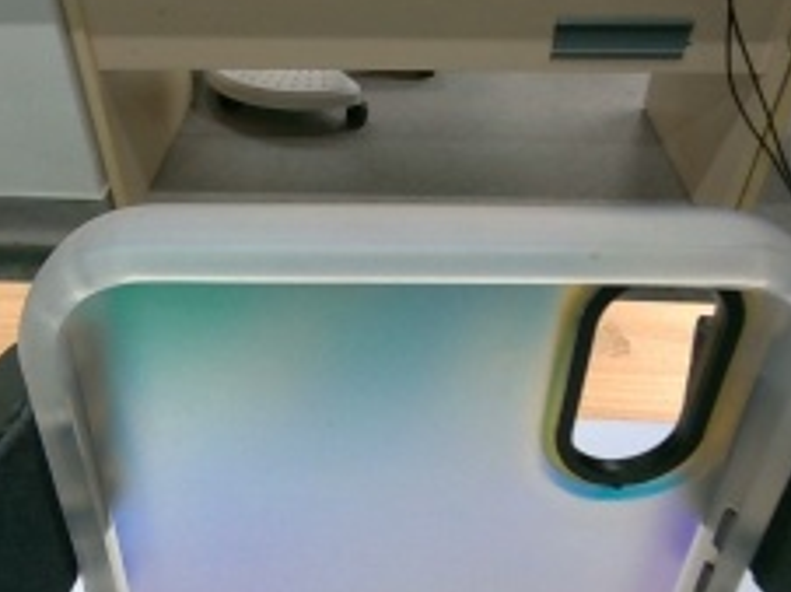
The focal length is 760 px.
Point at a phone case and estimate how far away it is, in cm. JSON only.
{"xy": [376, 569], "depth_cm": 8.3}
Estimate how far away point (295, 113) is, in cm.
192.1
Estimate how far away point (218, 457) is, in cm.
7.4
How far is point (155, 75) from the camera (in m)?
1.66
